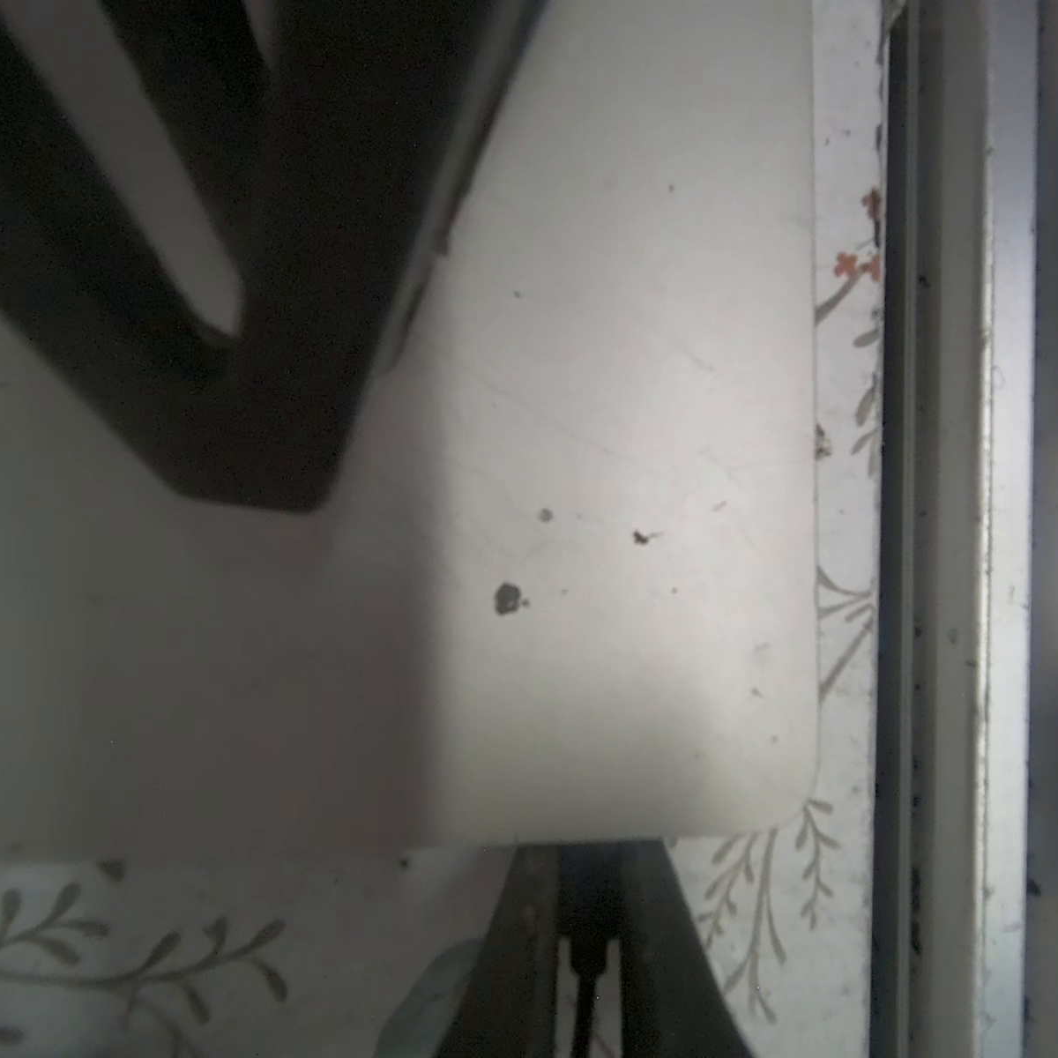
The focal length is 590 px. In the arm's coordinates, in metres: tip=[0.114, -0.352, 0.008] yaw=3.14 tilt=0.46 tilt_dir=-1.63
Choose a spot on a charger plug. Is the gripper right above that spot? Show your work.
Charger plug: at (590, 902)
Going straight down, the gripper lands at: (607, 837)
Error right in the picture ~ -0.003 m
Error up in the picture ~ 0.006 m (measured parallel to the ground, though from here the point appears below the landing spot)
Picture right, in the arm's axes = (cos(yaw), sin(yaw)) = (cos(3.14), sin(3.14)) = (-1.000, 0.002)
Picture up, in the arm's axes = (-sin(yaw), cos(yaw)) = (-0.002, -1.000)
Move = error right * picture right + error up * picture up = -0.003 * (-1.000, 0.002) + 0.006 * (-0.002, -1.000) = (0.003, -0.006) m
Goal = tip + move = (0.114, -0.352) + (0.003, -0.006) = (0.117, -0.358) m
Distance to move = sqrt(0.003**2 + (-0.006)**2) = 0.007 m
Lined up (within 0.02 m)? 0.007 < 0.02, so yes
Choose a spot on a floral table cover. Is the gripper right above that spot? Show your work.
Floral table cover: at (30, 944)
Going straight down, the gripper lands at: (607, 837)
Error right in the picture ~ -0.095 m
Error up in the picture ~ -0.014 m
Picture right, in the arm's axes = (cos(yaw), sin(yaw)) = (cos(3.14), sin(3.14)) = (-1.000, 0.002)
Picture up, in the arm's axes = (-sin(yaw), cos(yaw)) = (-0.002, -1.000)
Move = error right * picture right + error up * picture up = -0.095 * (-1.000, 0.002) + (-0.014) * (-0.002, -1.000) = (0.095, 0.014) m
Goal = tip + move = (0.114, -0.352) + (0.095, 0.014) = (0.209, -0.338) m
Distance to move = sqrt(0.095**2 + 0.014**2) = 0.096 m
Lined up (within 0.02 m)? 0.096 >= 0.02, so no
